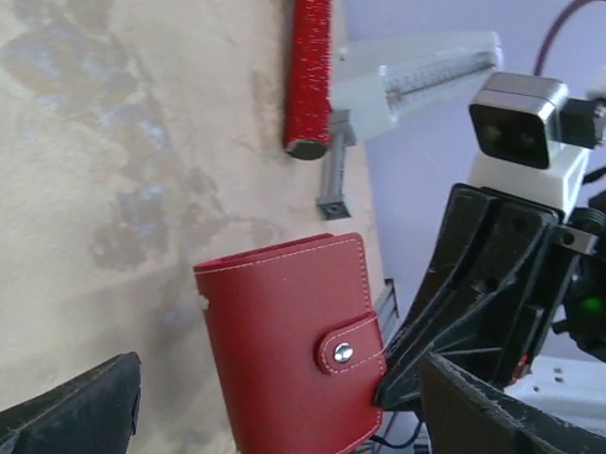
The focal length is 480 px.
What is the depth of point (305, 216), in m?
0.478
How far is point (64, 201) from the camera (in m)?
0.207
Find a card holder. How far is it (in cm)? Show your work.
Position in the image: (291, 322)
Edge pixels: (220, 378), (381, 341)
Apparent span = sqrt((381 - 220)^2 + (378 - 341)^2) = 165 px
True span: about 7.7 cm
Distance from the camera = focal length * true span / apparent span = 480 * 7.7 / 165 = 22.4 cm
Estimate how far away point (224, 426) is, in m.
0.307
